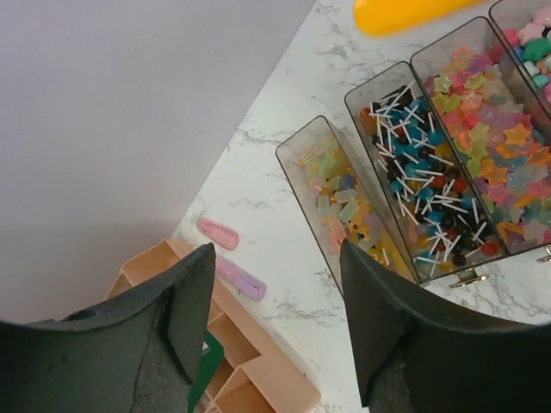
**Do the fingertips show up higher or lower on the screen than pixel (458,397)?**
higher

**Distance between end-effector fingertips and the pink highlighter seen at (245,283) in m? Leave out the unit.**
0.349

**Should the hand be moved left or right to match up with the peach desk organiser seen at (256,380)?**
left

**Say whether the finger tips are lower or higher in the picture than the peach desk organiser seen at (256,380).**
higher

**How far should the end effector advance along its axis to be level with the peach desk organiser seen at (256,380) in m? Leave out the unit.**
0.010

